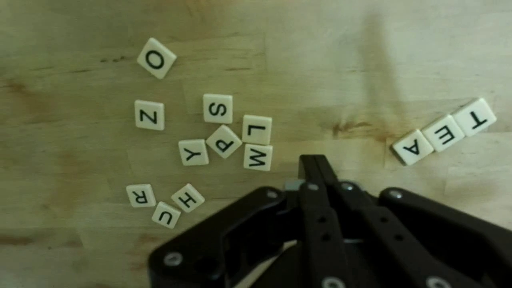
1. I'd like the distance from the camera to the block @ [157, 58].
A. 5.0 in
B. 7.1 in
B
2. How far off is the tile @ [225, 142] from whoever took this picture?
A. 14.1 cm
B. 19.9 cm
B
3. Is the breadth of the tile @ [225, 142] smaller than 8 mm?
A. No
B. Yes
A
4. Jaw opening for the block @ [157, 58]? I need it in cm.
2.0 cm
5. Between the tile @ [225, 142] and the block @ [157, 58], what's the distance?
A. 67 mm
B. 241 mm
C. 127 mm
A
